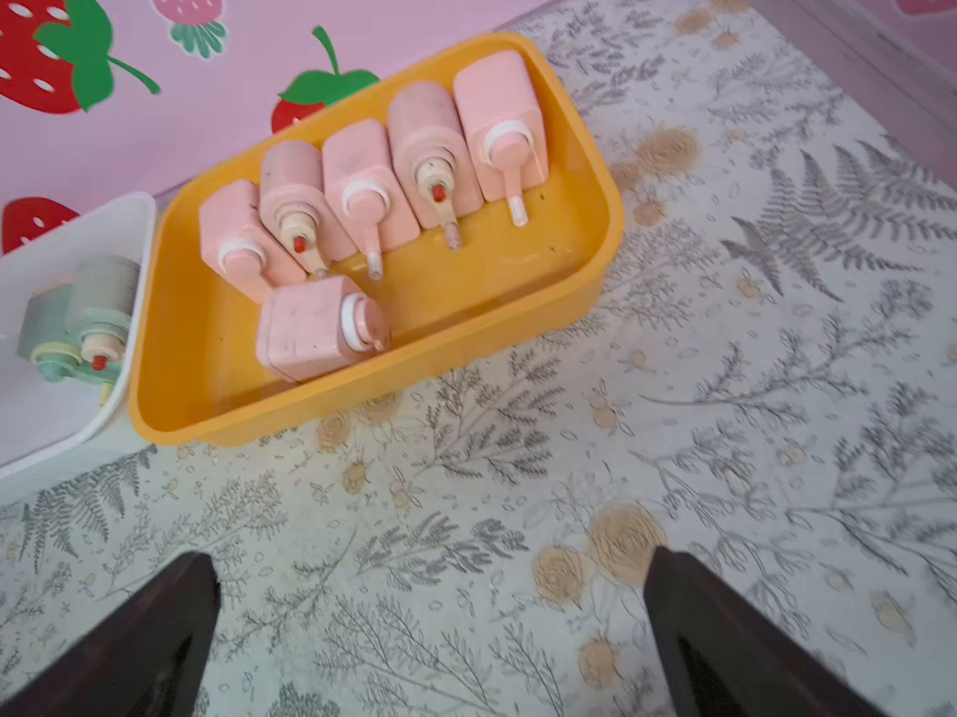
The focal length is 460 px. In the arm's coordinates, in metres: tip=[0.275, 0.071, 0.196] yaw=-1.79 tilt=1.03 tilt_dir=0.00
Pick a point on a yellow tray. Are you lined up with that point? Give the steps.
Yellow tray: pixel (465, 302)
Spot straight below the gripper: (550, 600)
Error right in the picture: about -0.040 m
Error up in the picture: about 0.185 m
Picture right, in the arm's axes = (cos(yaw), sin(yaw)) = (cos(-1.79), sin(-1.79)) = (-0.217, -0.976)
Picture up, in the arm's axes = (-sin(yaw), cos(yaw)) = (0.976, -0.217)
Move = error right * picture right + error up * picture up = -0.040 * (-0.217, -0.976) + 0.185 * (0.976, -0.217) = (0.189, -0.001) m
Target = tip + move = (0.275, 0.071) + (0.189, -0.001) = (0.464, 0.070) m
Distance to move = sqrt(0.189^2 + (-0.001)^2) = 0.189 m
Lined up (within 0.02 m)? 0.189 >= 0.02, so no
